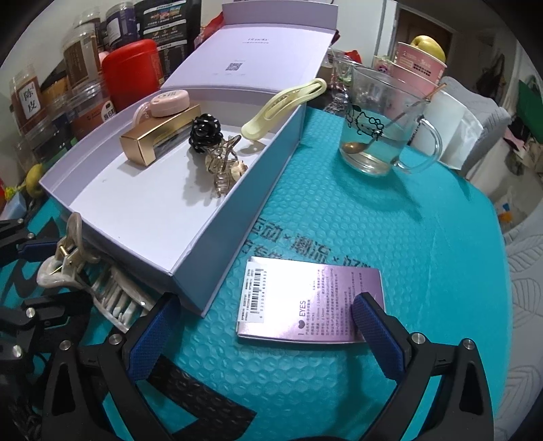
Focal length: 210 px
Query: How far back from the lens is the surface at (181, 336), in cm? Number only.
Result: 11
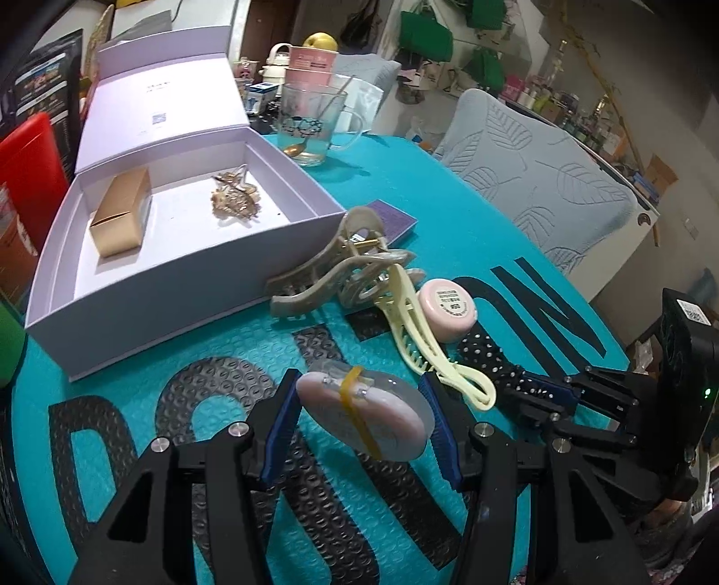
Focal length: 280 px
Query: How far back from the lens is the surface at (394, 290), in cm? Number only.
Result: 18
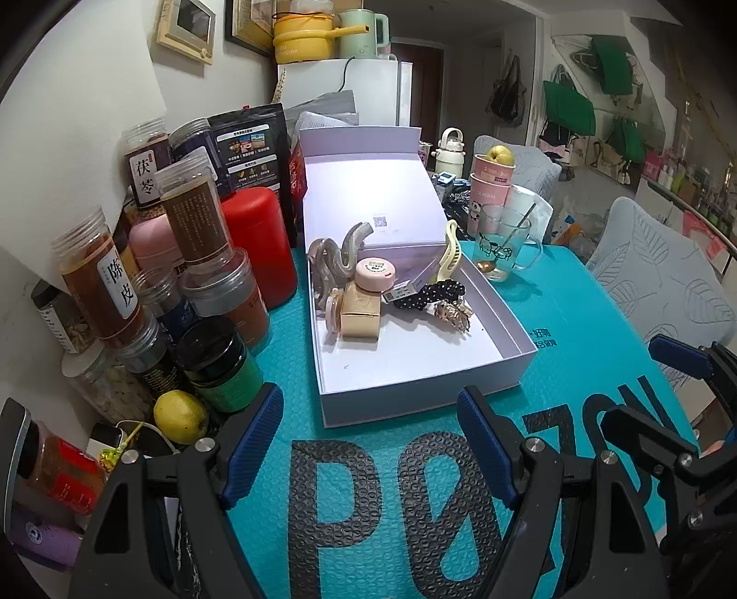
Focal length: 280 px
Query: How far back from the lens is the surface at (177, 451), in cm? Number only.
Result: 21
